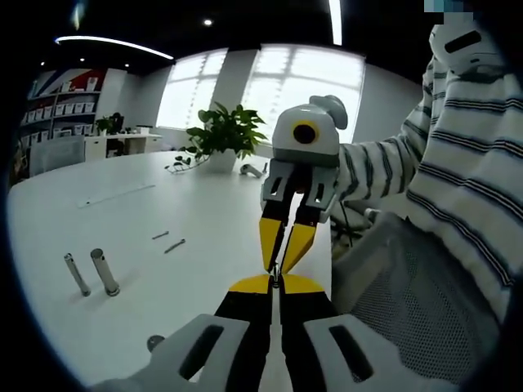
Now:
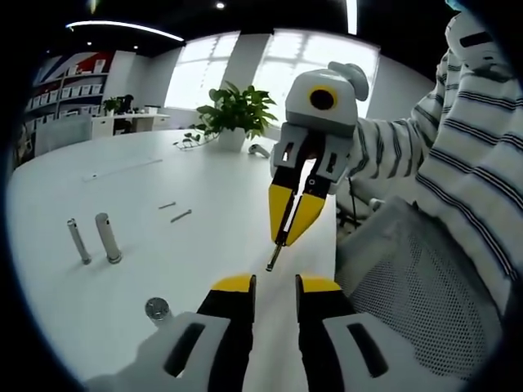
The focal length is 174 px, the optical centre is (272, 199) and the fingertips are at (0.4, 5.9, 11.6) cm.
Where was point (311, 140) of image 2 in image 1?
[298, 173]
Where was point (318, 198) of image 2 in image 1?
[309, 227]
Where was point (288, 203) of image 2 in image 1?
[278, 235]
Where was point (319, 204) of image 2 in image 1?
[310, 232]
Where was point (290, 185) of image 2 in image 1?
[280, 218]
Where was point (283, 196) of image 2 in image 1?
[273, 228]
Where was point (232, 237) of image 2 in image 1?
[226, 266]
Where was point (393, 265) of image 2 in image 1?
[390, 281]
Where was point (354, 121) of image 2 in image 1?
[337, 150]
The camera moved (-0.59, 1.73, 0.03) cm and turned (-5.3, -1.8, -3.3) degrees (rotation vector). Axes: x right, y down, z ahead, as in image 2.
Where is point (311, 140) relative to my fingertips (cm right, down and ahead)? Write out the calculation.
Same point in image 1: (298, 173)
Lens distortion: too large to triangulate
Depth by eye ~ 18.1 cm
Right of the camera ~ 4.3 cm
Down from the camera ~ -6.6 cm
From the fingertips = (right, down, depth) - fingertips = (4.3, -6.6, 18.1) - (0.4, 5.9, 11.6) = (3.9, -12.5, 6.5) cm
Between the fingers? no
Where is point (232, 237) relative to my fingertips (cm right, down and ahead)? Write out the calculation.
Same point in image 1: (226, 266)
Lens distortion: small
Without the rotation = (226, 266) rotated by (5.3, 1.8, 3.3) degrees = (230, 245)
Shift in y = 245 - 237 = 8 px, too small to triangulate
Depth by eye ~ 27.3 cm
Right of the camera ~ -6.6 cm
Down from the camera ~ 6.2 cm
From the fingertips = (right, down, depth) - fingertips = (-6.6, 6.2, 27.3) - (0.4, 5.9, 11.6) = (-7.0, 0.3, 15.7) cm
Between the fingers? no
